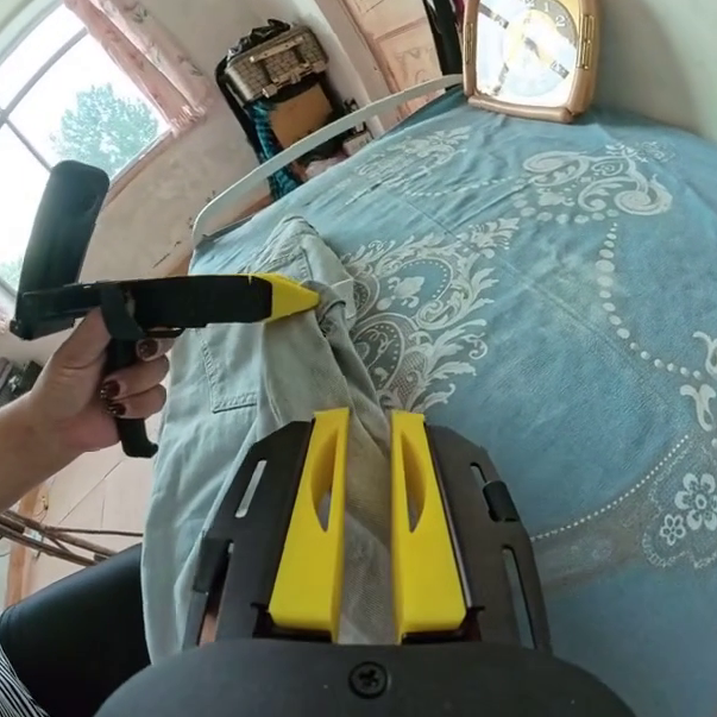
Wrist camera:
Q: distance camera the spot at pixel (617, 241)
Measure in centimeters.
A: 29.7 centimeters
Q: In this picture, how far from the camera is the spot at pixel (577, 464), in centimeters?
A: 19.3 centimeters
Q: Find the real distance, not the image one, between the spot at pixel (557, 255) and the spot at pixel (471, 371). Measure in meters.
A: 0.177 meters
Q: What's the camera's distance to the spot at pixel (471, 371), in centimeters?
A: 28.2 centimeters
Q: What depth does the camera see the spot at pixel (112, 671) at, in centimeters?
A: 20.5 centimeters
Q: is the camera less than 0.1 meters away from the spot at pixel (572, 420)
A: no
